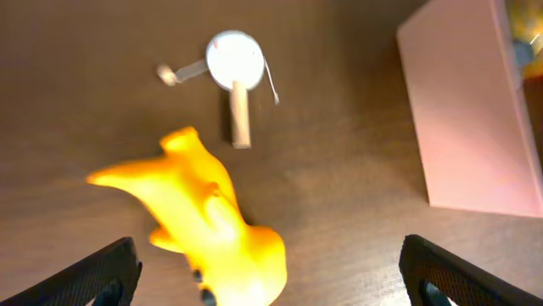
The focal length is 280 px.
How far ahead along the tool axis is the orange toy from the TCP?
It's 0.086 meters.

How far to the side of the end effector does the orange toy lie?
Close to 0.061 meters to the left.

